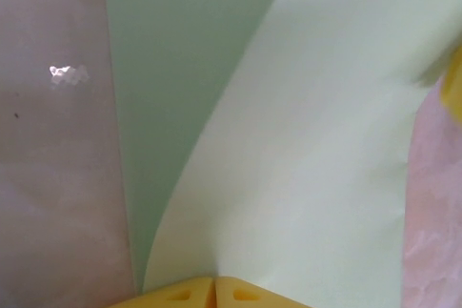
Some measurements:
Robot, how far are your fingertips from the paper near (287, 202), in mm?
That's about 30 mm.

